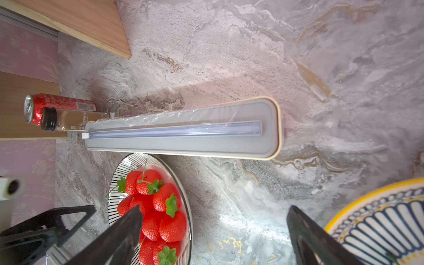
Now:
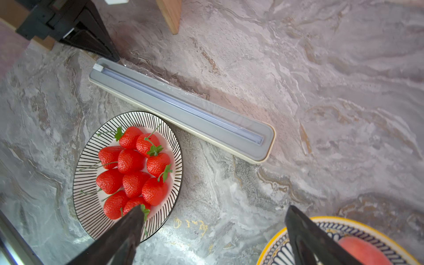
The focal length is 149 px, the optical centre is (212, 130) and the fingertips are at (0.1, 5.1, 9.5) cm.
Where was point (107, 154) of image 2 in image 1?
[123, 209]
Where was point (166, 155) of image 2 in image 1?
[167, 186]
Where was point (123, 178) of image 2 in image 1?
[142, 225]
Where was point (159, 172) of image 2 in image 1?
[164, 209]
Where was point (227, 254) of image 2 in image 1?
out of view
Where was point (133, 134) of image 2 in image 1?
[132, 180]
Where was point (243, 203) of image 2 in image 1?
[269, 202]
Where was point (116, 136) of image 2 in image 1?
[121, 188]
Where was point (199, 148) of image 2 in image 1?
[197, 160]
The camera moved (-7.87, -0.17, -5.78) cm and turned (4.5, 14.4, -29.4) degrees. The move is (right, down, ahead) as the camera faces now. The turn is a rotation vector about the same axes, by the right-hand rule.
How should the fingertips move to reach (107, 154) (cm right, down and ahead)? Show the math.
In image 1: (123, 209)
Lens distortion: small
Without the rotation = (123, 209) rotated by (-4.5, -14.4, 29.4) degrees = (15, 164)
Parallax in x = 15 - 107 = -92 px
Pixels from centre = 15 - 212 = -197 px
Depth = (focal length * move right - pixels from centre * move ahead) / parallax = (149 * (-7.87) - (-197) * (-5.78)) / (-92) = (-1172.63 - 1138.66) / (-92) = -2311.29 / (-92) = 25.1 cm
Right of the camera = (x - centre x) * depth / focal length = (107 - 212) * 25.1 / 149 = -17.7 cm
Down from the camera = (y - centre y) * depth / focal length = (154 - 130) * 25.1 / 149 = 4.0 cm
From the fingertips = (right, down, depth) - fingertips = (-17.7, 4.0, 25.1) - (0.1, 5.1, 9.5) = (-17.8, -1.1, 15.6) cm
Between the fingers? no
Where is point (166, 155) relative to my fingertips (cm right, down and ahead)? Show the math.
In image 1: (167, 186)
Lens distortion: small
Without the rotation = (167, 186) rotated by (-4.5, -14.4, 29.4) degrees = (91, 163)
Parallax in x = 91 - 166 = -75 px
Pixels from centre = 91 - 212 = -121 px
Depth = (focal length * move right - pixels from centre * move ahead) / parallax = (149 * (-7.87) - (-121) * (-5.78)) / (-75) = (-1172.63 - 699.38) / (-75) = -1872.01 / (-75) = 25.0 cm
Right of the camera ≈ -7.6 cm
Down from the camera ≈ 4.0 cm
From the fingertips = (right, down, depth) - fingertips = (-7.6, 4.0, 25.0) - (0.1, 5.1, 9.5) = (-7.7, -1.1, 15.5) cm
Between the fingers? no
